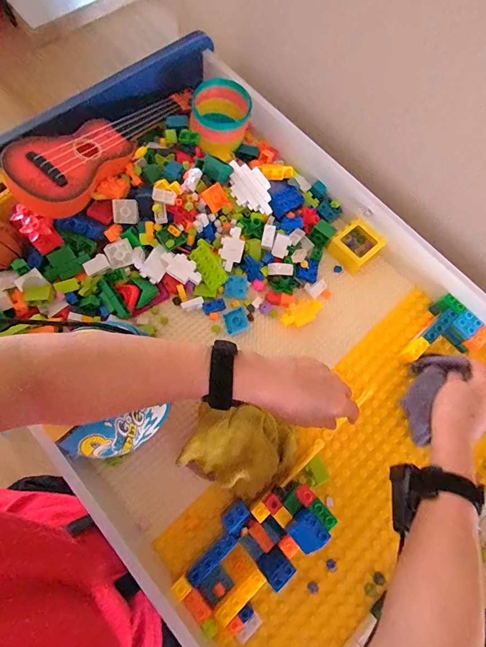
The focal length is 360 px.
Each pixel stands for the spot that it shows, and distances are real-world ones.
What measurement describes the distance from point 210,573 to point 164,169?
20.80 inches

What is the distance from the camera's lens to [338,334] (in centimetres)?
53.1

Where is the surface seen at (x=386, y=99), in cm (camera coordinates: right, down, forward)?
(43.2, -67.3, 109.1)

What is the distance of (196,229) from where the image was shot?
52.4 cm

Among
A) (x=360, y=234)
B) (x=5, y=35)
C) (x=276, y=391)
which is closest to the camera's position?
(x=276, y=391)

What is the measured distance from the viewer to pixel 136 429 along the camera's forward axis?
36.4 centimetres

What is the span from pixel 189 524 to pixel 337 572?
0.18 metres

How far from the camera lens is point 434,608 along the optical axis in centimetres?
27.7

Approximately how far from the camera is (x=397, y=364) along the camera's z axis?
517 millimetres

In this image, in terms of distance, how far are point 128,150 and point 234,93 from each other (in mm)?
190

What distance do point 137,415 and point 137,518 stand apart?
0.17 meters

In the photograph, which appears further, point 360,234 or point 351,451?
point 360,234

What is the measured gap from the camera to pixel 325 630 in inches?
16.23

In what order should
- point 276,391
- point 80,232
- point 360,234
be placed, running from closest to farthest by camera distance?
point 276,391 < point 80,232 < point 360,234

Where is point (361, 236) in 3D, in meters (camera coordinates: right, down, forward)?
(0.190, -0.140, 0.583)

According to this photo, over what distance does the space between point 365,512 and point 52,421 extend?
1.246 feet

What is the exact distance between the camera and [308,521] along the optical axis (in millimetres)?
380

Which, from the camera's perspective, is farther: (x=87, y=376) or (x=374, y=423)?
(x=374, y=423)

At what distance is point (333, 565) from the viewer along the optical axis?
43.4cm

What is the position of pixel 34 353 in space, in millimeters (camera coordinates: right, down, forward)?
(-170, 24, 291)

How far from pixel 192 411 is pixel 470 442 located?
0.32m

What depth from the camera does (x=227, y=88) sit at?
548 mm

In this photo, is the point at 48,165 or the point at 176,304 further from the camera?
the point at 176,304
